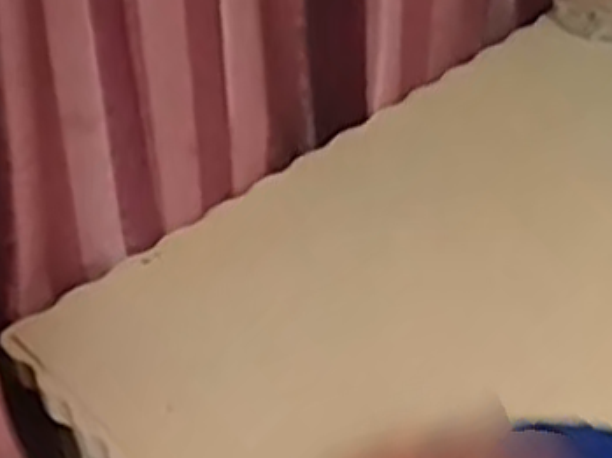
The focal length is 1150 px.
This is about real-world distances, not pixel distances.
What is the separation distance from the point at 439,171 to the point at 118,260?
22.9cm

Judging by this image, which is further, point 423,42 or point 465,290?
point 423,42

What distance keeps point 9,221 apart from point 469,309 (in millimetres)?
285

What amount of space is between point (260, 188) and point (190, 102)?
3.53 inches

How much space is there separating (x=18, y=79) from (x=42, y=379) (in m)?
0.18

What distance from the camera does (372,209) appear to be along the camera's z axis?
30.08 inches

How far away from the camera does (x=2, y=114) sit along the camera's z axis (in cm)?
64.2

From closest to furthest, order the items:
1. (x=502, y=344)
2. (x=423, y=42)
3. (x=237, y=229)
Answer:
(x=502, y=344) → (x=237, y=229) → (x=423, y=42)

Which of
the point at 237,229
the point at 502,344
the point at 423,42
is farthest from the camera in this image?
the point at 423,42

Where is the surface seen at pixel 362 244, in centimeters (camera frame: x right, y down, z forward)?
(3.6, 1.0, 73.8)

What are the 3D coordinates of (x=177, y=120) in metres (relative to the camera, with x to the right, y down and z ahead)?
(-0.084, -0.072, 0.751)

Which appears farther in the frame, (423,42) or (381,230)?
(423,42)

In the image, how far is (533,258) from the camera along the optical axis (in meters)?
0.74

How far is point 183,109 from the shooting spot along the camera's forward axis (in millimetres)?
749

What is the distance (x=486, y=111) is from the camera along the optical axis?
0.86 metres

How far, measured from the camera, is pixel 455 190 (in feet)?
2.57

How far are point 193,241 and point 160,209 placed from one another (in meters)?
0.03

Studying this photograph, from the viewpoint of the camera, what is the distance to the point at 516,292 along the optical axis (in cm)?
72.1

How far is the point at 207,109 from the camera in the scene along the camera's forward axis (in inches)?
29.92

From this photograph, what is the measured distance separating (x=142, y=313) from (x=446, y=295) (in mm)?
188

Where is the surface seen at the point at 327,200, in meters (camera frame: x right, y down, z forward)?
(0.014, -0.019, 0.771)

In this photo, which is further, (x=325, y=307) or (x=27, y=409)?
(x=27, y=409)

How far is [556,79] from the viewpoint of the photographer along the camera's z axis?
0.90 meters
